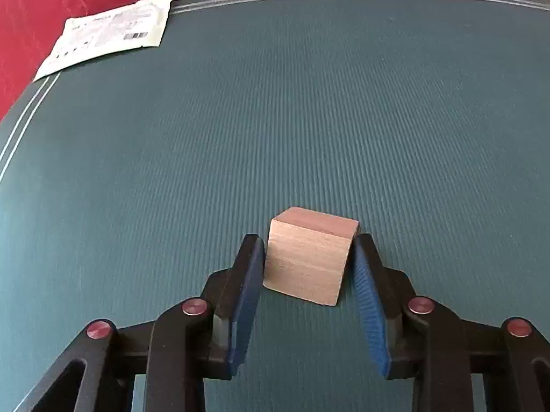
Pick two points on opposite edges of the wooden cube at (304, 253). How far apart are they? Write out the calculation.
True span ≈ 3.0 cm
Edges: (267, 243), (345, 264)
Span in pixels = √((345 − 267)² + (264 − 243)²) = 81 px
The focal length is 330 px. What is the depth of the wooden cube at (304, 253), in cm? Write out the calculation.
Distance = focal length × true span ÷ span in pixels = 330 × 3.0 ÷ 81 = 12.2 cm
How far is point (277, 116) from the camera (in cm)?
18.5
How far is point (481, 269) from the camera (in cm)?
12.2
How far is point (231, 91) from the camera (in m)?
0.201
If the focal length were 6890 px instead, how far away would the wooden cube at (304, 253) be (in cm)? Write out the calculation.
Distance = focal length × true span ÷ span in pixels = 6890 × 3.0 ÷ 81 = 255.2 cm
